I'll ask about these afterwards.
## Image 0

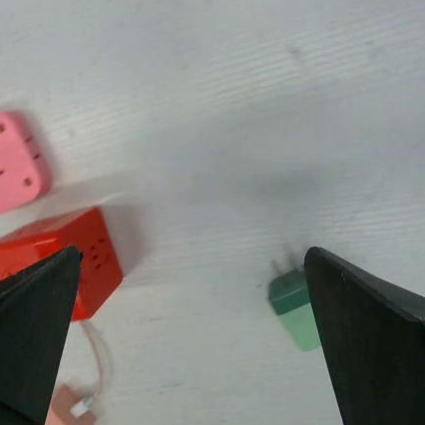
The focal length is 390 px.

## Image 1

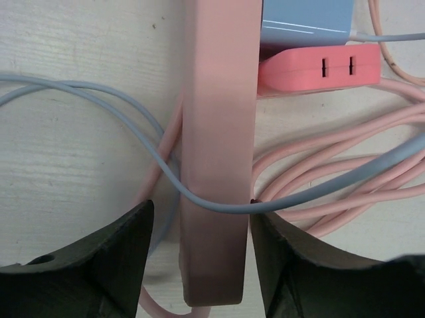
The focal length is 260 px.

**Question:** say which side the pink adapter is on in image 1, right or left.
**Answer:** Right

